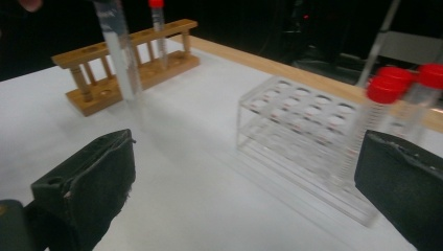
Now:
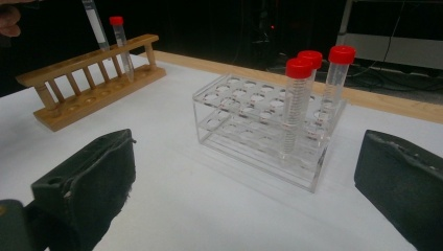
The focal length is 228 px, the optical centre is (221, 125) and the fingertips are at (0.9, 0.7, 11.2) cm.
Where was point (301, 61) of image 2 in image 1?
[388, 82]
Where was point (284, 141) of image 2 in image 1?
[342, 166]
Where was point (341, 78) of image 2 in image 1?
[424, 101]
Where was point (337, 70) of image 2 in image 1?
[423, 93]
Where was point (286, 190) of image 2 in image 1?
[334, 219]
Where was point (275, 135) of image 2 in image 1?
[328, 154]
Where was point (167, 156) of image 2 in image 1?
[202, 160]
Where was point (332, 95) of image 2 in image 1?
[405, 119]
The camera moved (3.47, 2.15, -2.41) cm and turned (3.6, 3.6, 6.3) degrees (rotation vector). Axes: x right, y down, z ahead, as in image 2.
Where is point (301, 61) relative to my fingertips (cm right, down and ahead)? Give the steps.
Match in image 1: (388, 82)
Lens distortion: small
With the camera's turn undone = (388, 82) rotated by (-3.6, -3.6, -6.3) degrees = (361, 82)
Disparity in x = 361 - 301 = 60 px
Pixels from centre = 361 - 221 = 140 px
Depth = (focal length · move right - pixels from centre · move ahead) / disparity = (228 · 3.47 - 140 · (-2.41)) / 60 = (791.16 - (-337.4)) / 60 = 1128.56 / 60 = 18.8 cm
Right of the camera = (x - centre x) · depth / focal length = (301 - 221) · 18.8 / 228 = 6.6 cm
Down from the camera = (y - centre y) · depth / focal length = (61 - 125) · 18.8 / 228 = -5.3 cm
Offset = (right, down, depth) - fingertips = (6.6, -5.3, 18.8) - (0.9, 0.7, 11.2) = (5.7, -6.0, 7.6) cm
Between the fingers? no
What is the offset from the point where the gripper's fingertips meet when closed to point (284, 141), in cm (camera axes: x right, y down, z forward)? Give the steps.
Match in image 1: (342, 166)
Lens distortion: small
With the camera's turn undone = (342, 166) rotated by (-3.6, -3.6, -6.3) degrees = (330, 167)
Disparity in x = 330 - 284 = 46 px
Pixels from centre = 330 - 221 = 109 px
Depth = (focal length · move right - pixels from centre · move ahead) / disparity = (228 · 3.47 - 109 · (-2.41)) / 46 = (791.16 - (-262.69)) / 46 = 1053.85 / 46 = 22.9 cm
Right of the camera = (x - centre x) · depth / focal length = (284 - 221) · 22.9 / 228 = 6.3 cm
Down from the camera = (y - centre y) · depth / focal length = (141 - 125) · 22.9 / 228 = 1.6 cm
Offset = (right, down, depth) - fingertips = (6.3, 1.6, 22.9) - (0.9, 0.7, 11.2) = (5.4, 0.9, 11.7) cm
Between the fingers? no
